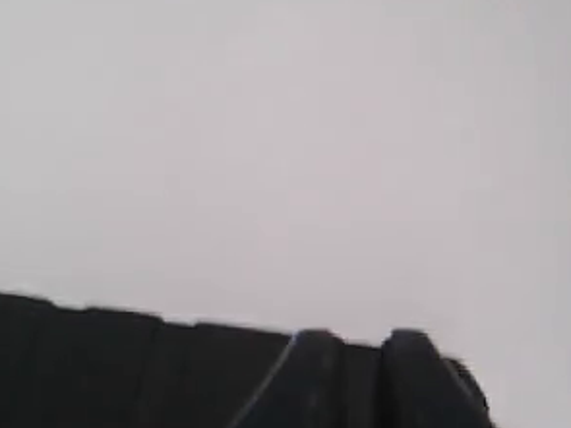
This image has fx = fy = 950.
Question: Check whether the distance from the camera to pixel 91,163 is below 300 millimeters. (Y/N)
Answer: N

Question: Can you tell me whether pixel 82,336 or pixel 440,274 is closer to the camera?
Answer: Pixel 82,336

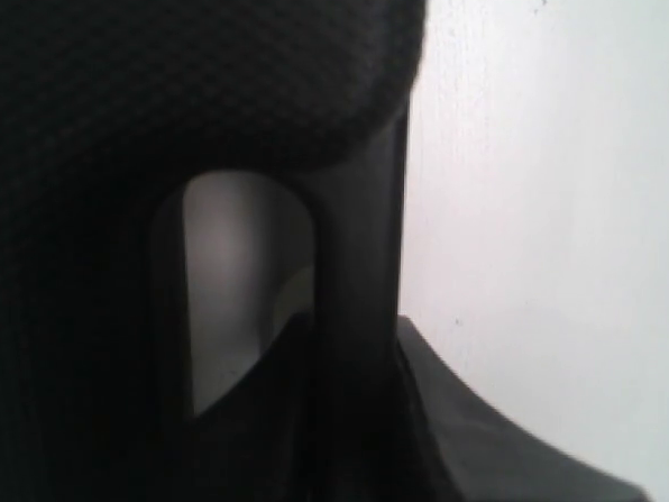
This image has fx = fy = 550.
Question: Check whether the distance from the camera to pixel 668,489 is below 200 millimeters. (Y/N)
Answer: Y

Question: Can you tell me whether pixel 326,207 or pixel 486,389 is closer to the camera?
Answer: Pixel 326,207

